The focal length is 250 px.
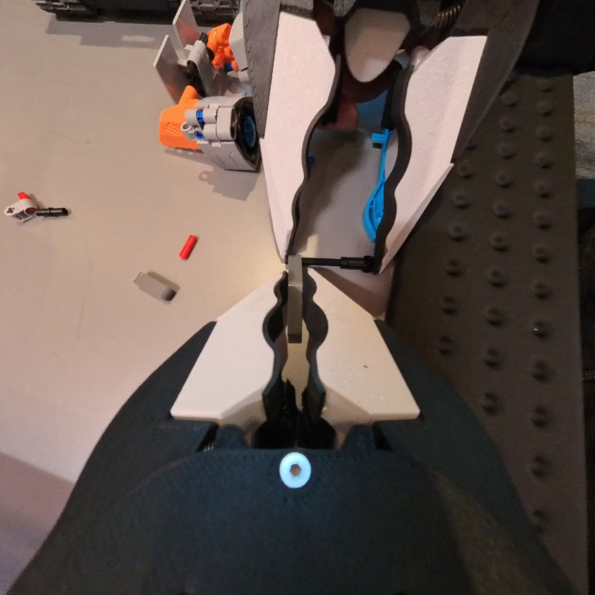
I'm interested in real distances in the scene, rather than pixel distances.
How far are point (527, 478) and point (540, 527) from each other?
0.02m

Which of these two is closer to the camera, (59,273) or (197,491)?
(197,491)

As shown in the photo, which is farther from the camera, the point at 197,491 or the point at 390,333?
the point at 390,333

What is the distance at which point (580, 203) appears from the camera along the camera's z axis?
30.1 centimetres

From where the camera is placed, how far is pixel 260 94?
0.10 m

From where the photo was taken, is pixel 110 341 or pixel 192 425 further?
pixel 110 341

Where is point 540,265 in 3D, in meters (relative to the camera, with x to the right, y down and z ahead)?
(0.135, -0.018, 0.139)

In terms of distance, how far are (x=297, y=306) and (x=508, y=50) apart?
0.420ft

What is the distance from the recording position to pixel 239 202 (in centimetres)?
16.9

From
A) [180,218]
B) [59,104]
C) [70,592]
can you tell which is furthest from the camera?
[59,104]

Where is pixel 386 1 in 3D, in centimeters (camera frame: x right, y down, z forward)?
(3.2, -10.7, 9.0)

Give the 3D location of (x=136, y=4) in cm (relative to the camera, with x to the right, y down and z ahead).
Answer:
(-12.5, -22.8, 19.4)

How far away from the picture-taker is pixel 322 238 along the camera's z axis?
16.4cm

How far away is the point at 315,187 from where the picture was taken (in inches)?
6.81

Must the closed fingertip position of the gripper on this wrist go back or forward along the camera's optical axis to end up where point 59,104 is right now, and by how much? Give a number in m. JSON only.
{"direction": "forward", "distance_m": 0.036}

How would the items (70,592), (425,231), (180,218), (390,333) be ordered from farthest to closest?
(180,218) > (425,231) > (390,333) > (70,592)

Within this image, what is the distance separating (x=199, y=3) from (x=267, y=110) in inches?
7.01

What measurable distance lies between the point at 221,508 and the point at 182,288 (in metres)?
0.13

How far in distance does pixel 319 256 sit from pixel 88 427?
0.527ft

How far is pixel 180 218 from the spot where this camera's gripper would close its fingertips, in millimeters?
87

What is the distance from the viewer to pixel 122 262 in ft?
0.52

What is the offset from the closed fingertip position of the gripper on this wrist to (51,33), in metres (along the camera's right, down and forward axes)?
(-0.202, -0.202, 0.054)

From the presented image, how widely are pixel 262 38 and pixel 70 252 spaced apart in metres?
0.16

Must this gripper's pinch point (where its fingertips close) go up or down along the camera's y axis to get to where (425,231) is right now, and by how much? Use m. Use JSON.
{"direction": "up", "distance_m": 0.023}

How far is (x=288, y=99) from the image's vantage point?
104 mm

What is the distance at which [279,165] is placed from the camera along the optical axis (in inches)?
4.63

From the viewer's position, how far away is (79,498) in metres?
0.05
